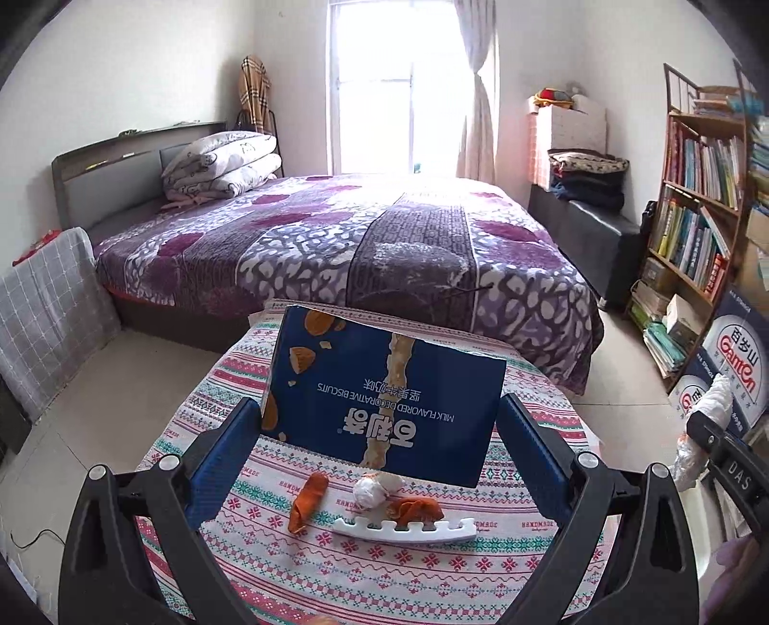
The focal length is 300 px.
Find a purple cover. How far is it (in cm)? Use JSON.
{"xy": [360, 250], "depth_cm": 63.1}
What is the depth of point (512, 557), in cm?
21.1
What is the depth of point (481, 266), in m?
0.57
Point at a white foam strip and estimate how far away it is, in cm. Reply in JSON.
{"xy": [403, 535], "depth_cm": 23.8}
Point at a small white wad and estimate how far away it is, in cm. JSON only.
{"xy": [372, 488], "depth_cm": 26.9}
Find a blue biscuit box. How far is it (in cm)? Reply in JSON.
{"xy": [384, 399], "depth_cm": 10.7}
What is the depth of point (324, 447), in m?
0.10
